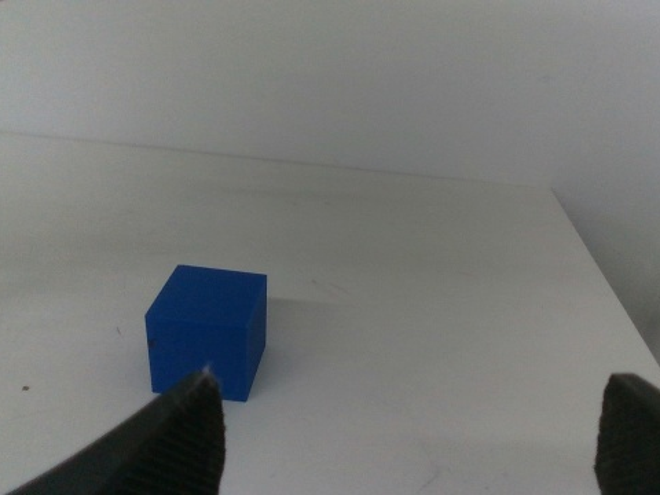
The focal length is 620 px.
[INFO] gripper approach distance the blue cube seen at (206, 330) (cm): 17.9
[INFO] left or right from the gripper to the blue cube seen at (206, 330): left
